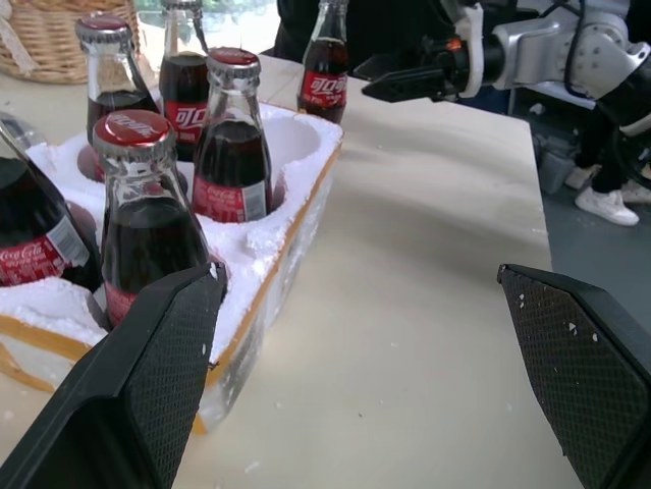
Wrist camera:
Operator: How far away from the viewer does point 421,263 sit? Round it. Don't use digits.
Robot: thirty-six centimetres
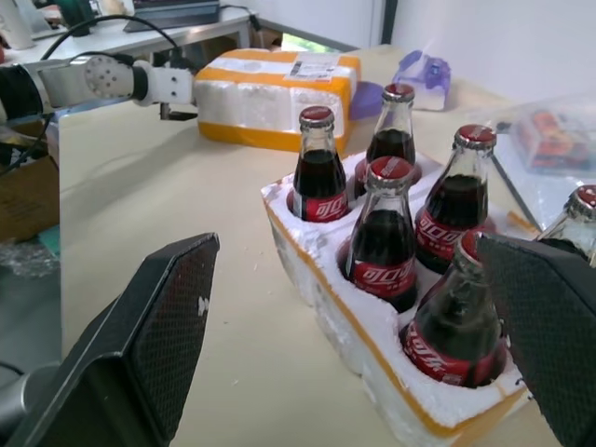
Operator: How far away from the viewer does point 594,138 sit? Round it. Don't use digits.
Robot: forty-seven centimetres
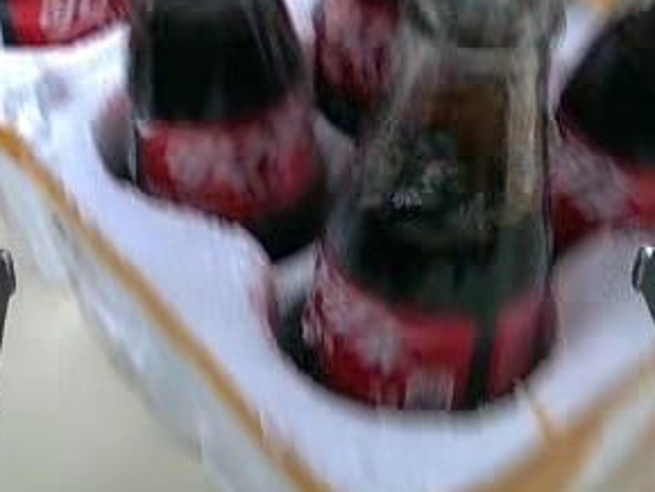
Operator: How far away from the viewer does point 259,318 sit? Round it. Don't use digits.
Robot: nineteen centimetres
